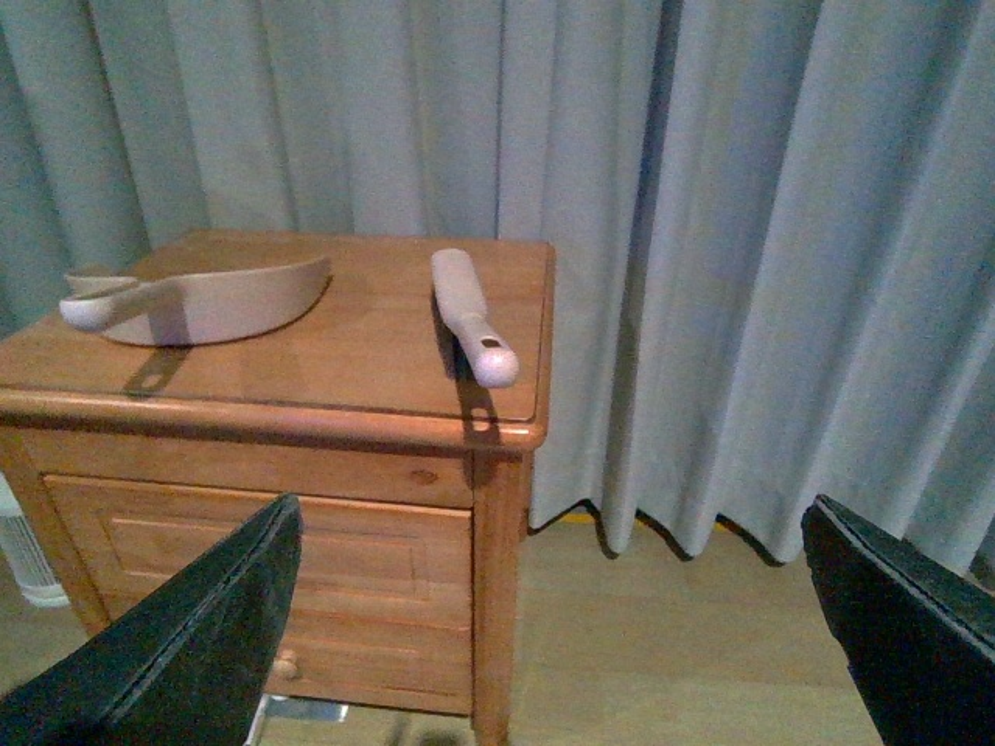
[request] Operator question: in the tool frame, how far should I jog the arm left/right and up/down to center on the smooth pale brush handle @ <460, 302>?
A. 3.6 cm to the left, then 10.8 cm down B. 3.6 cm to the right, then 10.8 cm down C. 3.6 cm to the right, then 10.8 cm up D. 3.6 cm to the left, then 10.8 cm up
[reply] A.
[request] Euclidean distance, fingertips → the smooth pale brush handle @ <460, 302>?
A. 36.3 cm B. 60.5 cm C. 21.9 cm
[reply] A.
